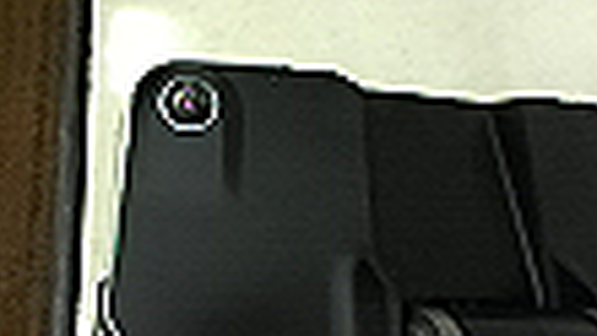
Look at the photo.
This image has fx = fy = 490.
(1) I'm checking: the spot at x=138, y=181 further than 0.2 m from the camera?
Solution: yes
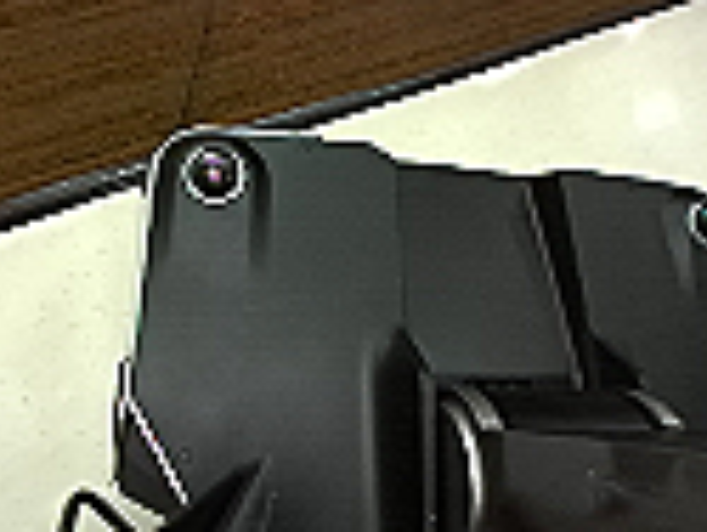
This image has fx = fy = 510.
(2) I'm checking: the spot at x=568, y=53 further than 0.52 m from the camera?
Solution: yes
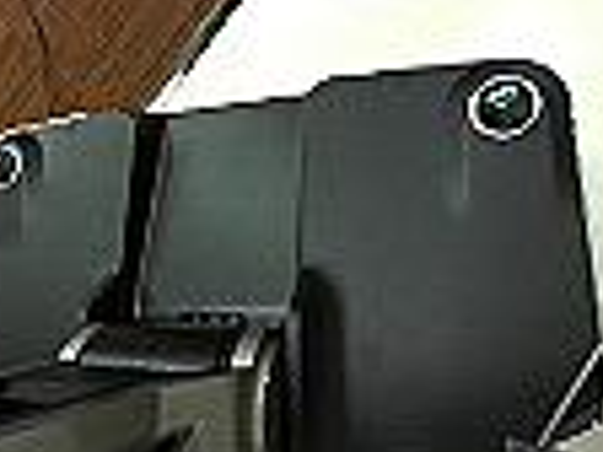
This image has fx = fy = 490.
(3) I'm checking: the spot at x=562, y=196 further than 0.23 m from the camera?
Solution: yes
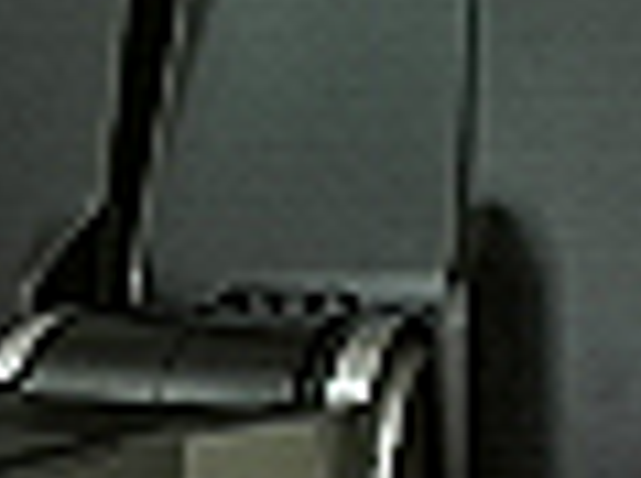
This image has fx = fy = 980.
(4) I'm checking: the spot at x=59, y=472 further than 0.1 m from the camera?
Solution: yes
